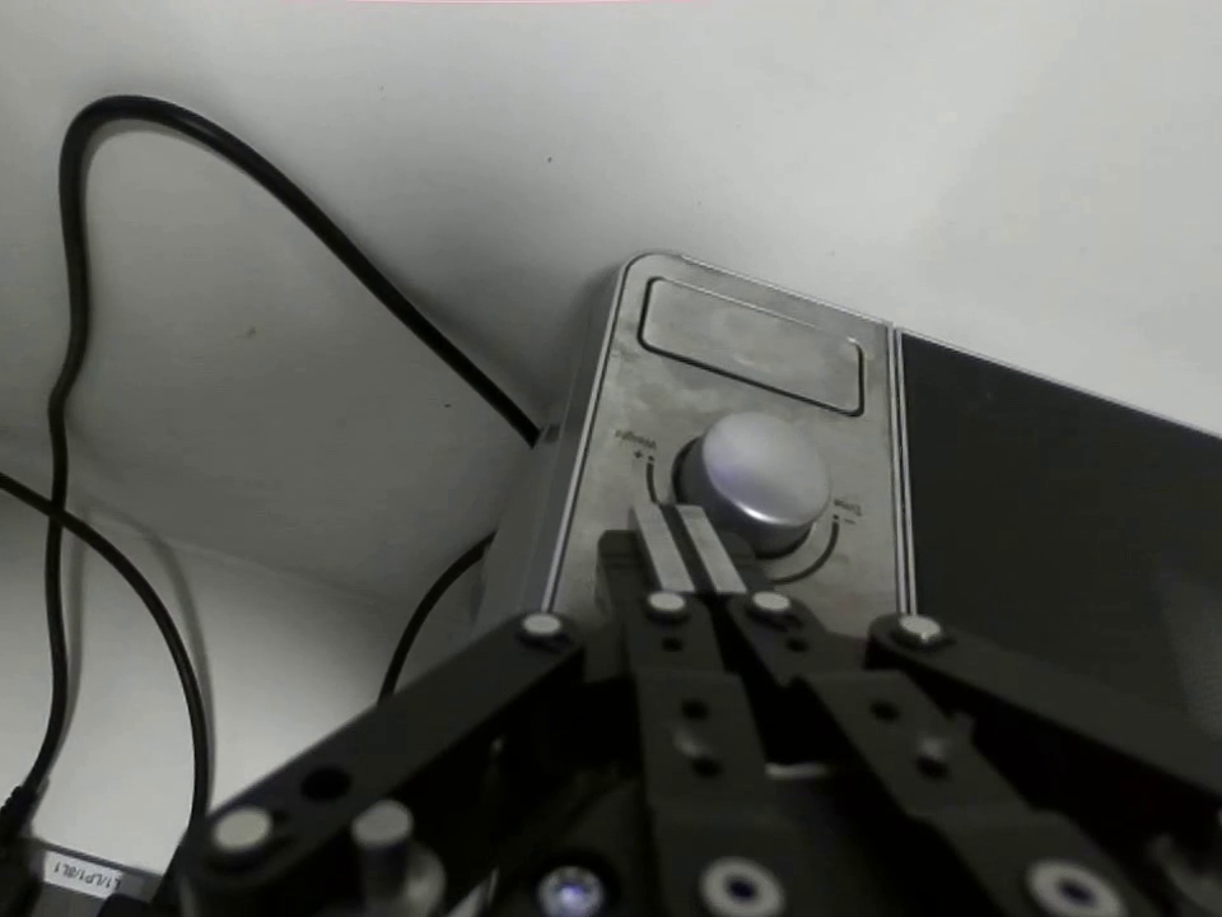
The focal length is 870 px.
Operator: From the image, estimate how long the rectangular button near 704,329 really is. Give it in m.
Robot: 0.060
